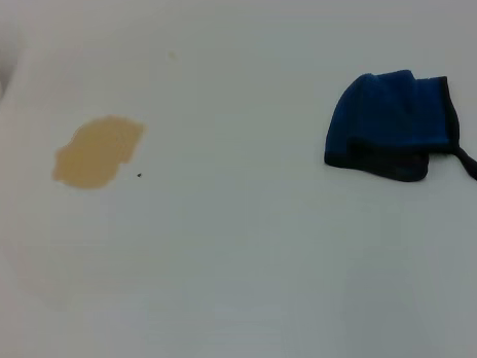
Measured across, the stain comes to 10 centimeters.
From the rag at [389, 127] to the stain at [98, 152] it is 29 centimeters.
